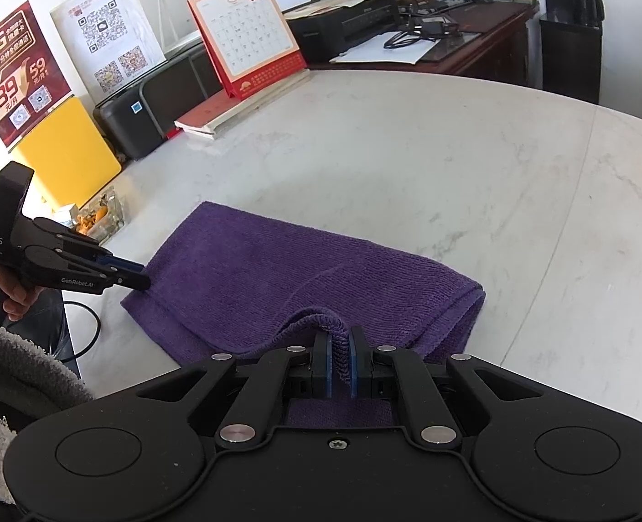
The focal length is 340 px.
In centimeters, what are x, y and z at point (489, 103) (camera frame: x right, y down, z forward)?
(23.2, -21.8, 39.5)

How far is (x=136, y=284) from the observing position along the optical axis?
323 mm

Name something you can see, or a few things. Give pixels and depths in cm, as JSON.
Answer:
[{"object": "red calendar", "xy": [246, 37], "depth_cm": 55.5}]

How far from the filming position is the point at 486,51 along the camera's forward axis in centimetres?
74.0

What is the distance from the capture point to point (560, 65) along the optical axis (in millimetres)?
1075

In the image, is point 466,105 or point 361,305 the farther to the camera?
point 466,105

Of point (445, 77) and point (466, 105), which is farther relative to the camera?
point (445, 77)

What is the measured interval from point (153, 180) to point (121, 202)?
0.078 metres

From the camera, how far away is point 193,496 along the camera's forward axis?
0.041 meters

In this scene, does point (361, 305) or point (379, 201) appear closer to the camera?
point (361, 305)

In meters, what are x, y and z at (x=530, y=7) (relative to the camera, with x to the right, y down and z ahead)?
(0.916, -1.128, 0.977)

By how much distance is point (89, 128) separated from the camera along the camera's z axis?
58.9 centimetres

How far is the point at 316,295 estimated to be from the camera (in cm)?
23.0

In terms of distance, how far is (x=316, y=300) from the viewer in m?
0.230

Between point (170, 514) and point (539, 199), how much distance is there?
1.085 ft

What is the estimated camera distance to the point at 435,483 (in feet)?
0.142

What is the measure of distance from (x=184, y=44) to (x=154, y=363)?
31.09 inches

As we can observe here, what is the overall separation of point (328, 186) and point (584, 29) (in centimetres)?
150.0
